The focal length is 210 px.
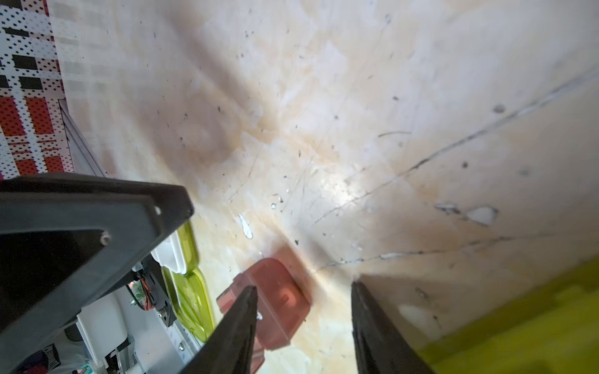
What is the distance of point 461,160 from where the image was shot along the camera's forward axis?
0.211 feet

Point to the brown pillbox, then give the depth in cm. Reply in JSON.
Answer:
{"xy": [275, 292], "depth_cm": 11.0}

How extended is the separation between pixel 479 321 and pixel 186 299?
0.786 ft

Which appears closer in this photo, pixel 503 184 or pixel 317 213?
pixel 503 184

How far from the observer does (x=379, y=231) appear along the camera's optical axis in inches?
3.34

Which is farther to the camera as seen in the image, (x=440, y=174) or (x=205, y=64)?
(x=205, y=64)

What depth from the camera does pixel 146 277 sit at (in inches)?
10.39

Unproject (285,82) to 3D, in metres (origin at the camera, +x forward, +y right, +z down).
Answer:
(0.094, -0.007, -0.042)

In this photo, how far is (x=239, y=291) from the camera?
4.31 inches

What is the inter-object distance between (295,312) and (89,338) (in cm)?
61.9

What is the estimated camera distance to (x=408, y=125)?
7.0 cm

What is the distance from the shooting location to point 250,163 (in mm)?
120

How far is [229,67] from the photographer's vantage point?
11.2cm

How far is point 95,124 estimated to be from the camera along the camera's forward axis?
282 mm

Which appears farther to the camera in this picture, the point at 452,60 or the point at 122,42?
the point at 122,42

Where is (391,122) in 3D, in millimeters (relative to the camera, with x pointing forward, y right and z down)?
(73, 31, -20)

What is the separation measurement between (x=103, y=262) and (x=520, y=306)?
0.139 m

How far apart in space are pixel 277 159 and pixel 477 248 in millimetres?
85
